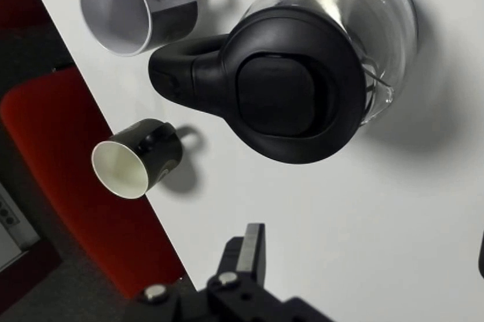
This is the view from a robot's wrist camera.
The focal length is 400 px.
the dark mug located at (x=154, y=151) width (real)	8 cm
the dark mug located at (x=154, y=151) ↔ the kettle located at (x=301, y=84) distance	34 cm
nearer item, the kettle located at (x=301, y=84) vs the dark mug located at (x=154, y=151)	the kettle
the dark mug located at (x=154, y=151) span	13 cm
